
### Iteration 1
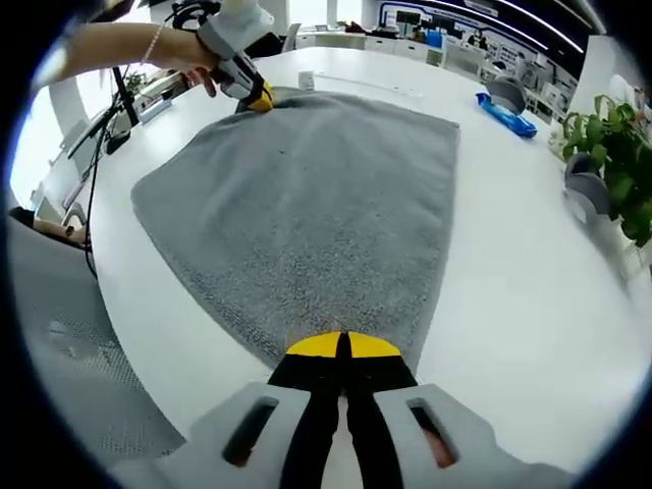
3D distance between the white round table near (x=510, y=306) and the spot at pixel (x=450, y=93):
0.527 m

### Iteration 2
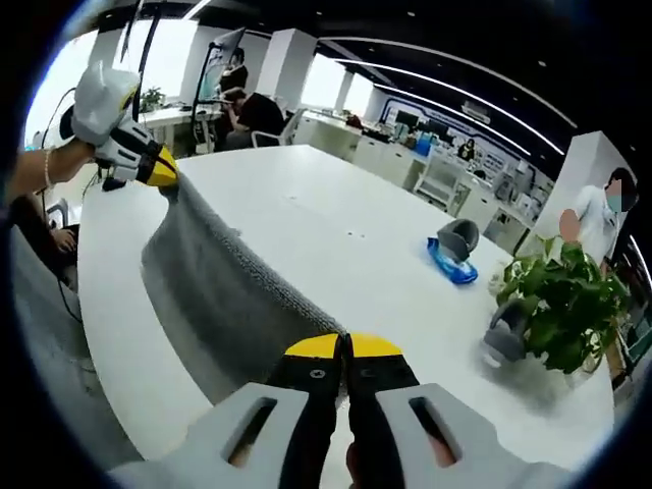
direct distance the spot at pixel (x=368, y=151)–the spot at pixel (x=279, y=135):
1.236 m
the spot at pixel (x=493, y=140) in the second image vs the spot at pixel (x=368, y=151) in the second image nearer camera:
the spot at pixel (x=368, y=151) in the second image
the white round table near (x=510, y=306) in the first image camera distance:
0.128 m
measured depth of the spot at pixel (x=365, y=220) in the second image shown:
0.607 m
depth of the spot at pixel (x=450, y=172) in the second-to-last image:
0.209 m
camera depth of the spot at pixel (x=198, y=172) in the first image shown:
0.208 m
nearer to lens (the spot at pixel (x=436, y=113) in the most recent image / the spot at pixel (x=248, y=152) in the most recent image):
the spot at pixel (x=248, y=152) in the most recent image
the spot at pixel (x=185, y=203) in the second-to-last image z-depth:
0.182 m
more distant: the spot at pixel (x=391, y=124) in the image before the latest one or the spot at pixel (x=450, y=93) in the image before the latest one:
the spot at pixel (x=450, y=93) in the image before the latest one
